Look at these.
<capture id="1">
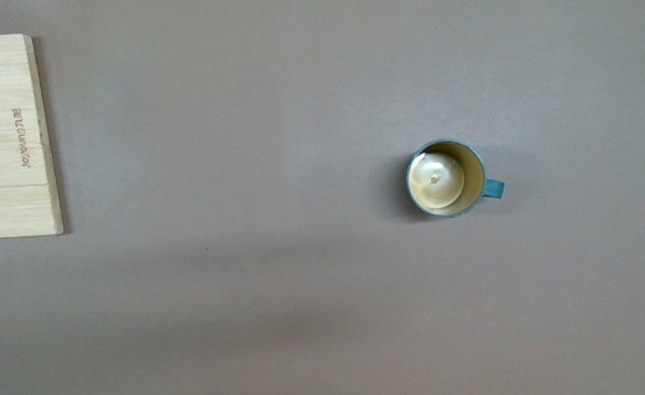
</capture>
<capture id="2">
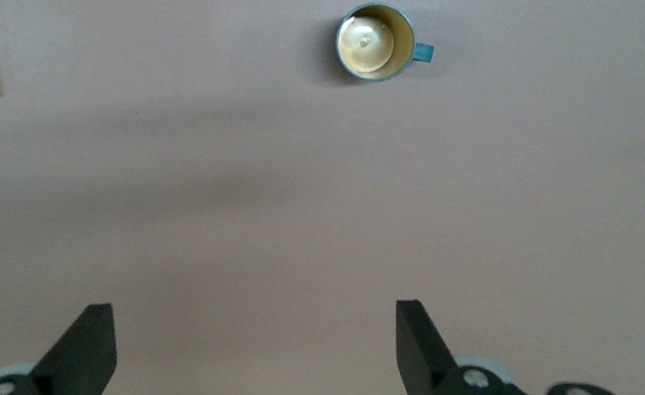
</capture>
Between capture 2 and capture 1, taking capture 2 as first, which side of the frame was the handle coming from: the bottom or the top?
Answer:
the top
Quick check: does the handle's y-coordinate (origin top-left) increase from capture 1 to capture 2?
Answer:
no
